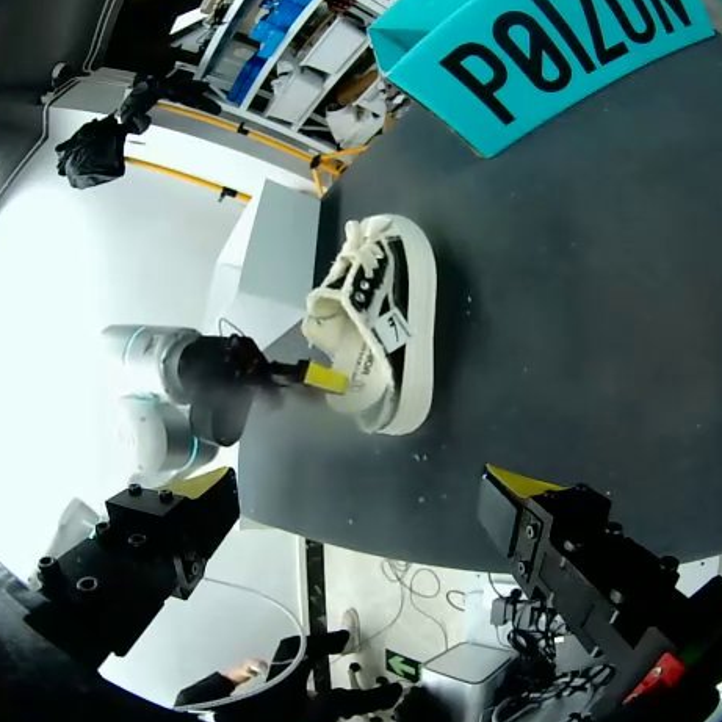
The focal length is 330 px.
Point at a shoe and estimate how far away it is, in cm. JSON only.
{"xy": [370, 314], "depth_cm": 30.9}
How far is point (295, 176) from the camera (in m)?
2.114
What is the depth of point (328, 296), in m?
0.318
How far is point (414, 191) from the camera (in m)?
0.412
